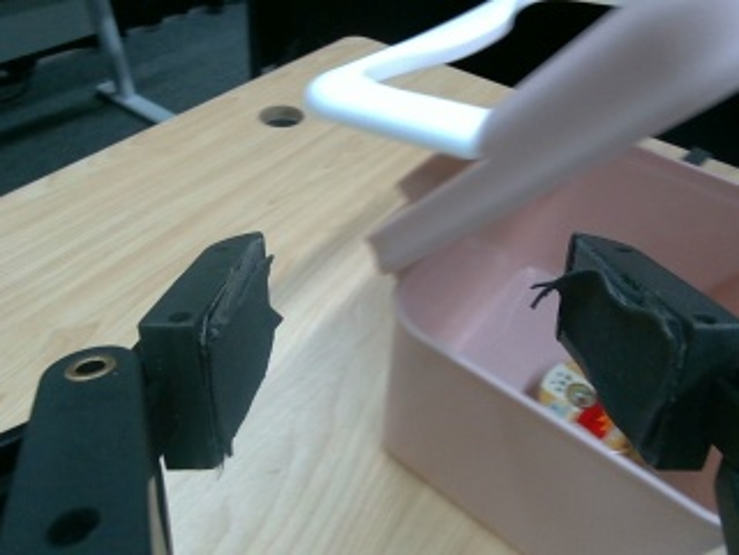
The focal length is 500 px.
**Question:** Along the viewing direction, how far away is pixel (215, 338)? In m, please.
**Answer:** 0.076 m.

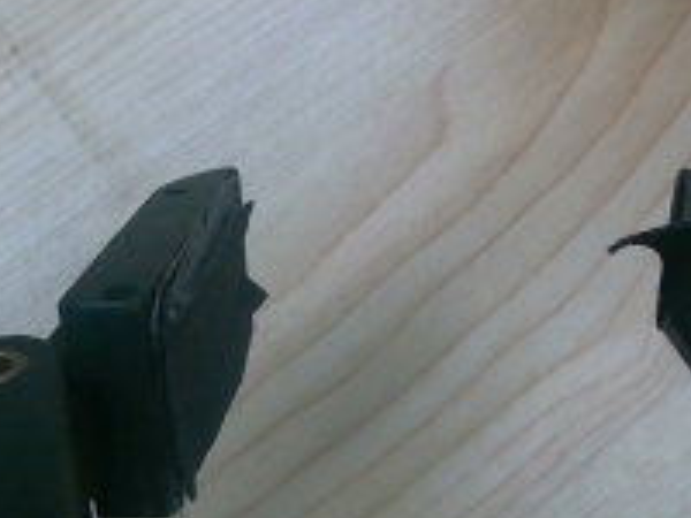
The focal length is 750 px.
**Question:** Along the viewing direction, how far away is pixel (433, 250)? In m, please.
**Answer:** 0.158 m.

